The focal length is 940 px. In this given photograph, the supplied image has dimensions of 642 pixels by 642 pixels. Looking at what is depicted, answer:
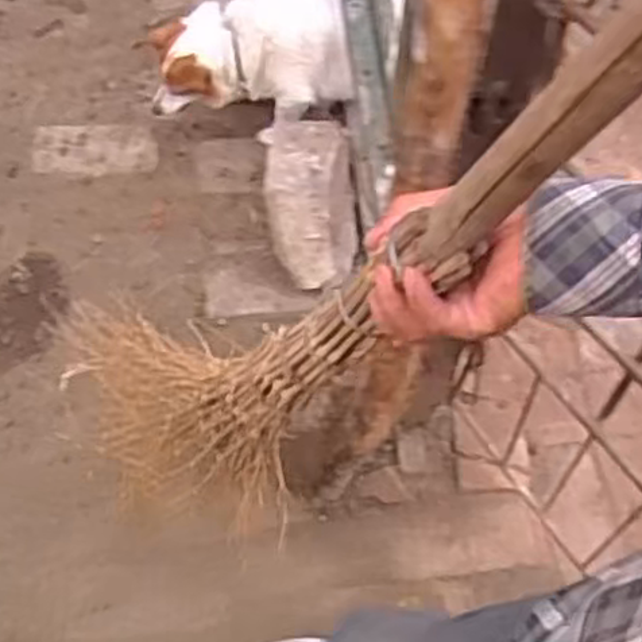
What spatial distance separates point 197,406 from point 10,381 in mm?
603

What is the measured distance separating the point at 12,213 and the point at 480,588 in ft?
3.526

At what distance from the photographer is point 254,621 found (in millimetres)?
1399

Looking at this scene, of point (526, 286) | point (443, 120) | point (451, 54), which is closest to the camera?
point (526, 286)

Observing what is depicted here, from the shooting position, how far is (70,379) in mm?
1505

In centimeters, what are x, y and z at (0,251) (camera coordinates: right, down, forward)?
(-58.9, -12.8, 170.8)

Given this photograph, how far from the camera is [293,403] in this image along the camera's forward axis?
0.877 meters

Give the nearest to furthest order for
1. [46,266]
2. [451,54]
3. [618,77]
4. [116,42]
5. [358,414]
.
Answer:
[618,77] → [451,54] → [358,414] → [46,266] → [116,42]

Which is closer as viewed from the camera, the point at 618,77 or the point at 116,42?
the point at 618,77

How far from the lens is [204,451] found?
3.726ft

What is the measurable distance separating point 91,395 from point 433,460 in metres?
0.566

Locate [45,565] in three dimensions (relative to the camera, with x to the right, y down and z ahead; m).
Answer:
(-0.424, 0.376, 1.426)

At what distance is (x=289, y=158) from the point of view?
165.9 cm

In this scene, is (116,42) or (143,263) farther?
(116,42)

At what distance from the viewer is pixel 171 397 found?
115.7cm

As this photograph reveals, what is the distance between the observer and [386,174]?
1.500 metres

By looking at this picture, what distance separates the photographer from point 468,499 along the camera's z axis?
153.8 cm

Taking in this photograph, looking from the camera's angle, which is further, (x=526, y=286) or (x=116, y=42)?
(x=116, y=42)

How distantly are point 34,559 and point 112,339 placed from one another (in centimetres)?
37.1

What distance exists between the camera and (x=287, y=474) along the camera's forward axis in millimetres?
1442

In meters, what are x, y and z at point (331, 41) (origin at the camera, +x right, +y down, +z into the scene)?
(0.018, -0.510, 1.716)

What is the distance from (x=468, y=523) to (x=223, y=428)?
2.030 ft

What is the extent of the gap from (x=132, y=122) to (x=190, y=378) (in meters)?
0.962
